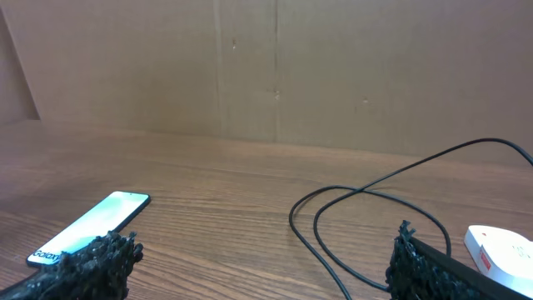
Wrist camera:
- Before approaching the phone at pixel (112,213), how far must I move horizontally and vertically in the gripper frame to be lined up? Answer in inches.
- left: 9.2in / down: 7.5in
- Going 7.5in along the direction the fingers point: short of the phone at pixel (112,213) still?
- yes
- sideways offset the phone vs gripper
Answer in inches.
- left: 9.2in
